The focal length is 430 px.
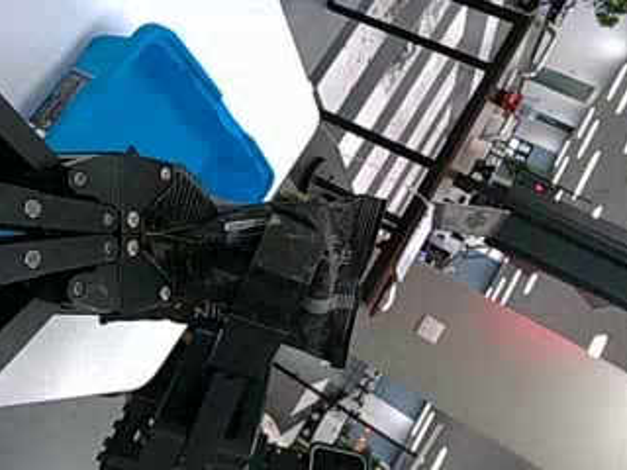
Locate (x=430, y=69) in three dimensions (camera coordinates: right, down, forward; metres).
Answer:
(1.148, -1.631, 4.064)

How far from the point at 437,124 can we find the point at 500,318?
4024 millimetres

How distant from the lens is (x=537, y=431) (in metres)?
1.984

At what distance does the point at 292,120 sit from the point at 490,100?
3.354 ft

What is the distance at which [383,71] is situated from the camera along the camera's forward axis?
3.100m

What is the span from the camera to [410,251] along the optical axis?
4.810ft

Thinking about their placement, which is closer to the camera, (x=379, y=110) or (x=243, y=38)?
(x=243, y=38)

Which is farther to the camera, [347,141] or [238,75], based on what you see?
[347,141]

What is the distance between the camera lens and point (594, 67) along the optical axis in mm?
7406

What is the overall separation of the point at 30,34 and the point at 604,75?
30.945 feet

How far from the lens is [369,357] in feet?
7.709

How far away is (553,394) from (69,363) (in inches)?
85.89

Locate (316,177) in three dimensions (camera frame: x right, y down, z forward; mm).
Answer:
(27, -407, 2991)

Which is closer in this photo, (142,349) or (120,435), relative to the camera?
(120,435)

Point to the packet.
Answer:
[328, 281]

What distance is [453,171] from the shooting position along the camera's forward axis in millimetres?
1533

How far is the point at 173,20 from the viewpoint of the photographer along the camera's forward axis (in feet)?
1.470

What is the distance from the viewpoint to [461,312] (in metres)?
2.280
